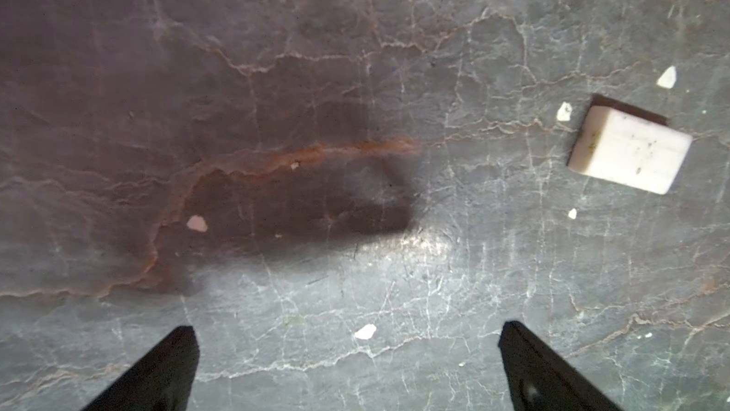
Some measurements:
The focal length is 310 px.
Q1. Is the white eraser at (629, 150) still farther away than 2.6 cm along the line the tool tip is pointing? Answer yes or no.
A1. yes

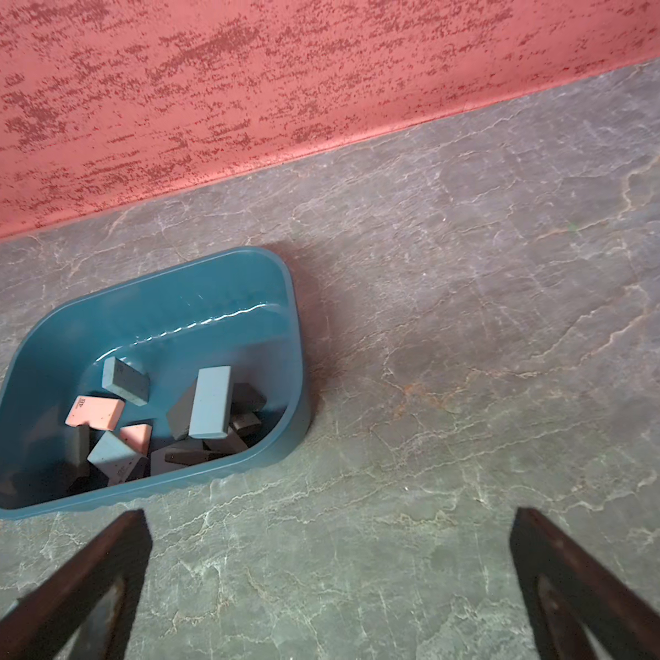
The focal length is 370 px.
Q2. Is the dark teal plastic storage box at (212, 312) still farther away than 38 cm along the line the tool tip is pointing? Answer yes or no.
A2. no

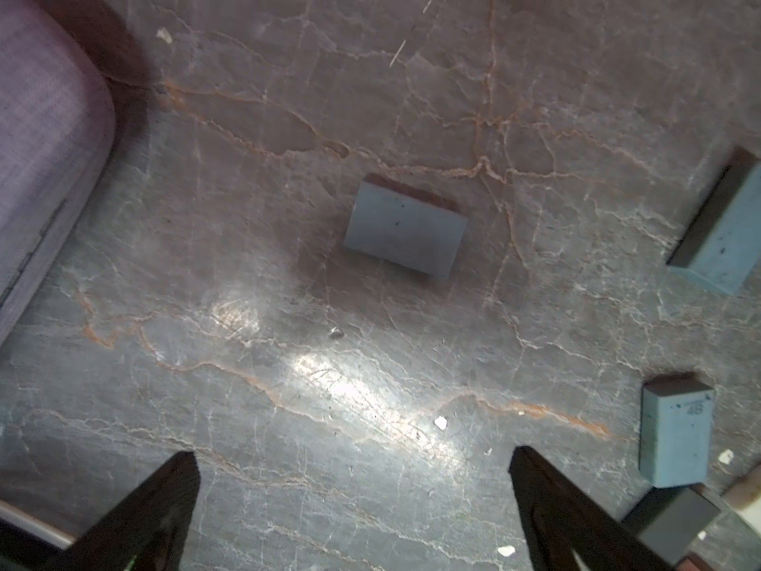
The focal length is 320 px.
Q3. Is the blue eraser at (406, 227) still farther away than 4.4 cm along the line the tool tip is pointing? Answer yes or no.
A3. yes

